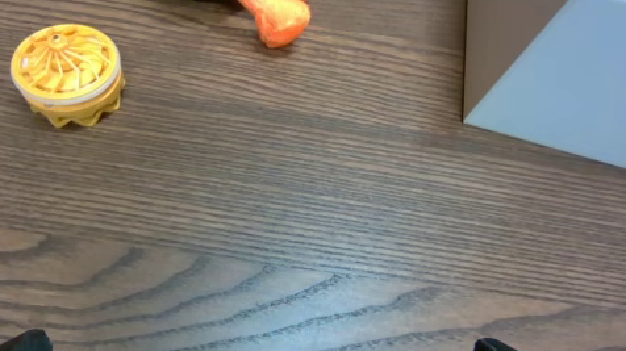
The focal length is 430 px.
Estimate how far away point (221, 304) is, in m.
0.188
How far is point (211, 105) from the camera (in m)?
0.235
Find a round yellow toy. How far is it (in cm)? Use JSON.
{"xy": [67, 75], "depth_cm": 20.2}
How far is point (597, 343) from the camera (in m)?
0.201
